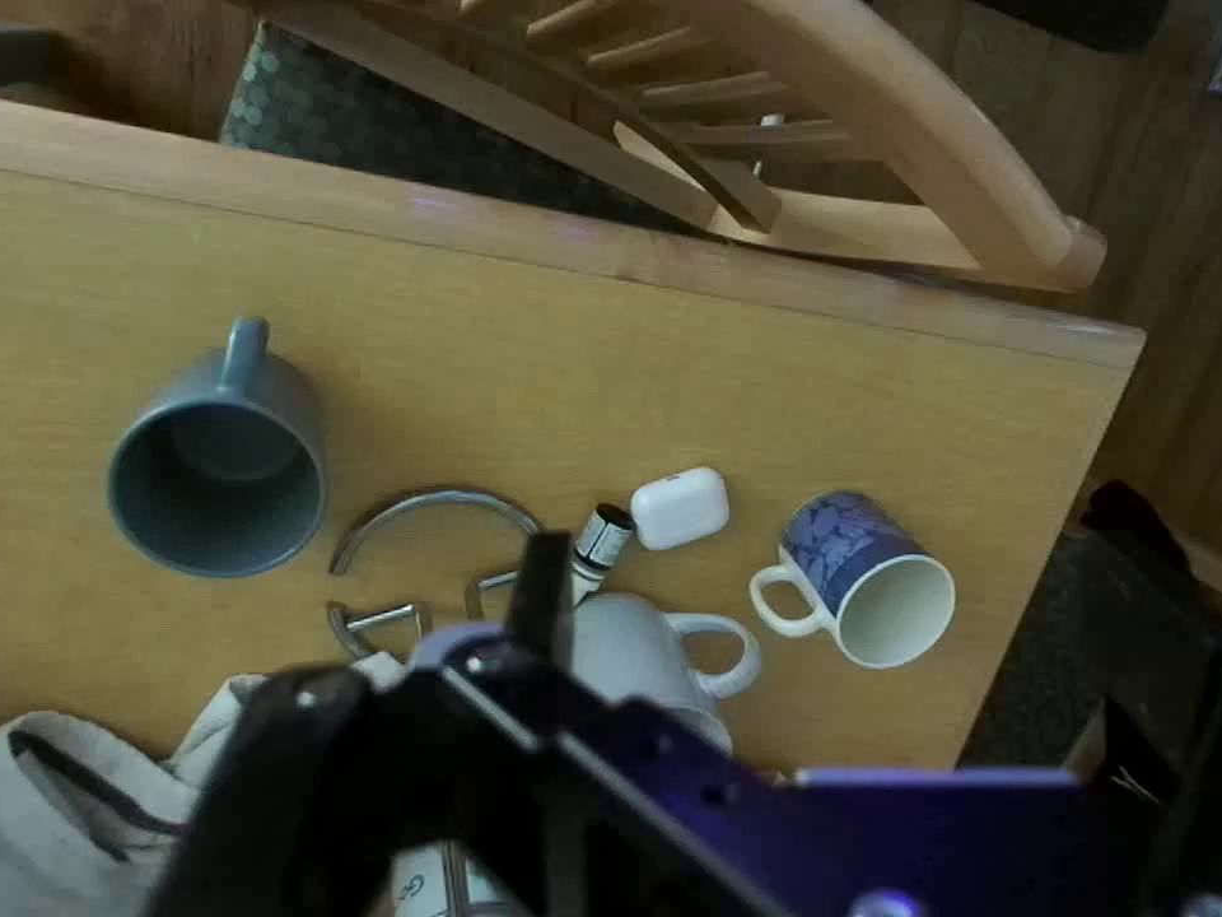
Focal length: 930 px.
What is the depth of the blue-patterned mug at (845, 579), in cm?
56.9
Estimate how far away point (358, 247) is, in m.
0.468
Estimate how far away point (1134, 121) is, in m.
1.568
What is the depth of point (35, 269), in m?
0.432
